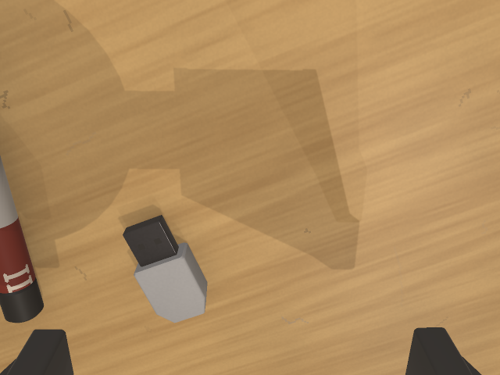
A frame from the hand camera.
how far is the USB stick away from the gripper tips
Roughly 3.5 cm.
Must the end effector translate rightward to align with the point at (294, 72)?
yes
Left or right of the claw is the point at (131, 135)?
Confirmed: left.
How far does the point at (148, 87) sit to either side of the jaws?
Maybe 2.4 cm to the left.
Estimate how much forward motion is left before the fingertips come level with the point at (148, 87).
3.6 cm.
vertical offset, wrist-cam image, gripper line to the point at (294, 72)
The point at (294, 72) is 6.3 cm up.
